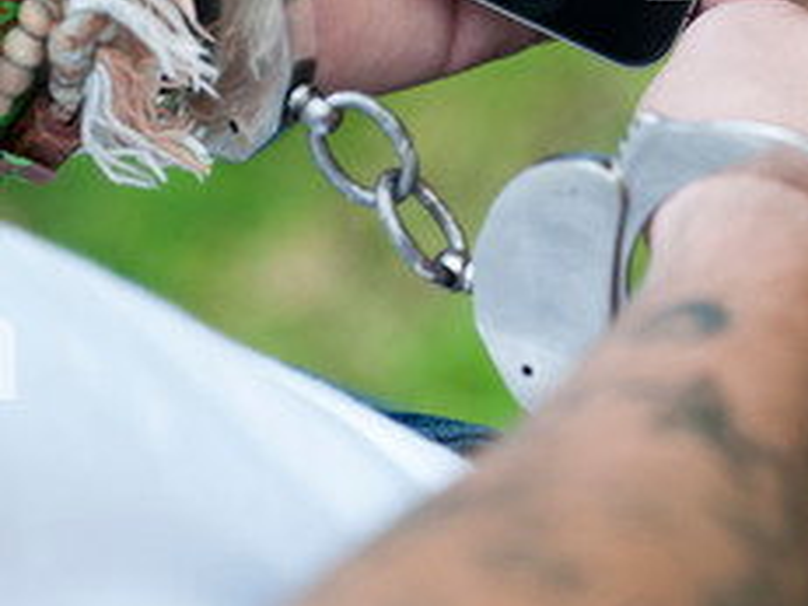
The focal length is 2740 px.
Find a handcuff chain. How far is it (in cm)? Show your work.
Pixel: (386, 183)
Edge pixels: (306, 85), (470, 288)
Size in pixels = √((470 − 306)² + (288 − 85)²) = 261 px
Physical size ≈ 4.6 cm
Depth = focal length × physical size ÷ size in pixels = 2740 × 4.6 ÷ 261 = 48.3 cm
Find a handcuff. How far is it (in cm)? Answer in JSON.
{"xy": [550, 201], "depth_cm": 45.2}
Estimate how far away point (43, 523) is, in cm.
41.2
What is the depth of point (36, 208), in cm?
69.3
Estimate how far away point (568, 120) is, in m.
0.707
